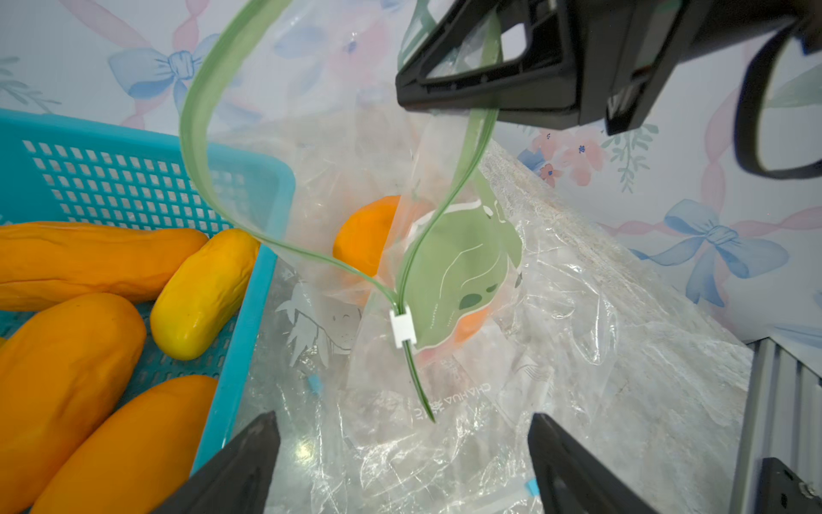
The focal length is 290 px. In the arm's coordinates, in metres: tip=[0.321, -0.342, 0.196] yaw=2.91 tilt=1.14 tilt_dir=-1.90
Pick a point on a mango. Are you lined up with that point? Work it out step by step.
Mango: at (364, 235)
Spot straight below the gripper: (358, 472)
Error right in the picture ≈ -0.019 m (measured parallel to the ground, though from here the point appears right of the landing spot)
Error up in the picture ≈ 0.128 m
Picture right, in the arm's axes = (cos(yaw), sin(yaw)) = (cos(2.91), sin(2.91)) = (-0.973, 0.230)
Picture up, in the arm's axes = (-sin(yaw), cos(yaw)) = (-0.230, -0.973)
Move = error right × picture right + error up × picture up = -0.019 × (-0.973, 0.230) + 0.128 × (-0.230, -0.973) = (-0.011, -0.129) m
New position = tip + move = (0.321, -0.342) + (-0.011, -0.129) = (0.310, -0.471) m
Length of the move = √((-0.011)² + (-0.129)²) = 0.129 m
Lined up (within 0.02 m)? 0.129 ≥ 0.02, so no
